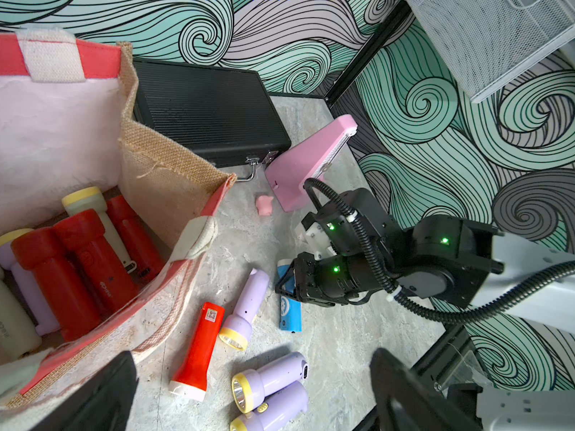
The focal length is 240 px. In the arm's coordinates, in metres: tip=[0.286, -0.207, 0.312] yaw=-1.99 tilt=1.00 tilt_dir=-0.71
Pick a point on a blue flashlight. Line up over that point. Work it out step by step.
Blue flashlight: pixel (291, 313)
Where the gripper would land: (165, 354)
Offset right in the picture ≈ 0.197 m
Offset up in the picture ≈ 0.057 m
Picture right, in the arm's axes = (cos(yaw), sin(yaw)) = (cos(-1.99), sin(-1.99)) = (-0.407, -0.913)
Picture up, in the arm's axes = (-sin(yaw), cos(yaw)) = (0.913, -0.407)
Move = offset right * picture right + offset up * picture up = 0.197 * (-0.407, -0.913) + 0.057 * (0.913, -0.407) = (-0.028, -0.203) m
Target = tip + move = (0.286, -0.207) + (-0.028, -0.203) = (0.258, -0.410) m
Distance to move = sqrt((-0.028)^2 + (-0.203)^2) = 0.205 m
Lined up before moving (within 0.02 m)? 0.205 >= 0.02, so no
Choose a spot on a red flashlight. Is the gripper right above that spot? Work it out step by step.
Red flashlight: pixel (37, 249)
Where the gripper would land: (165, 354)
Offset right in the picture ≈ -0.157 m
Offset up in the picture ≈ 0.097 m
Picture right, in the arm's axes = (cos(yaw), sin(yaw)) = (cos(-1.99), sin(-1.99)) = (-0.407, -0.913)
Picture up, in the arm's axes = (-sin(yaw), cos(yaw)) = (0.913, -0.407)
Move = offset right * picture right + offset up * picture up = -0.157 * (-0.407, -0.913) + 0.097 * (0.913, -0.407) = (0.152, 0.104) m
Target = tip + move = (0.286, -0.207) + (0.152, 0.104) = (0.438, -0.103) m
Distance to move = sqrt(0.152^2 + 0.104^2) = 0.184 m
Lined up (within 0.02 m)? 0.184 >= 0.02, so no
